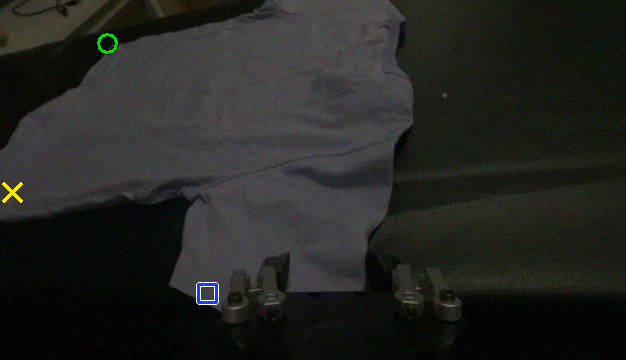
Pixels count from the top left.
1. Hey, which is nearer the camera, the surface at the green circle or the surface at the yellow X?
the surface at the yellow X
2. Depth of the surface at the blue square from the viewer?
9.7 inches
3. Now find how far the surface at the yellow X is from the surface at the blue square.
12.9 inches
